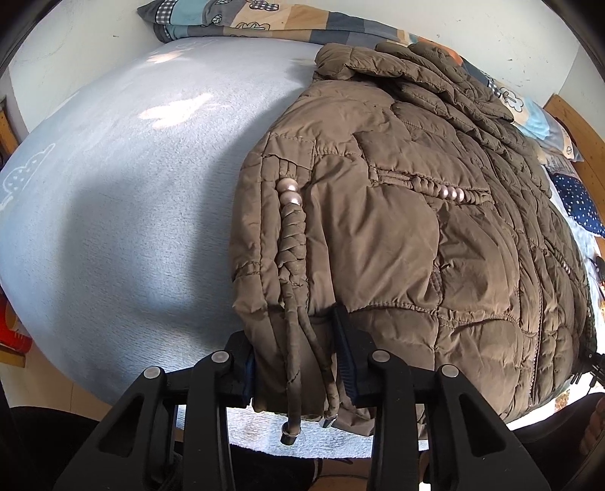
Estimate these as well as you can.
Prompt: How much is the distance from the blue blanket @ <132, 188> to the olive-brown quilted jacket @ <416, 226>? Tell me briefly.
Response: Straight line: 8 inches.

Prompt: How much is the distance from the point at <394, 284> to the point at <456, 228>? Tell me briefly.
Response: Straight line: 3 inches.

Prompt: How much is the distance from the point at <242, 196> to the point at <414, 201>? Tell me briefly.
Response: Straight line: 4 inches.

Prompt: How much is the distance from the point at <421, 360> to the point at <266, 269>? Tell me briefly.
Response: Straight line: 3 inches.

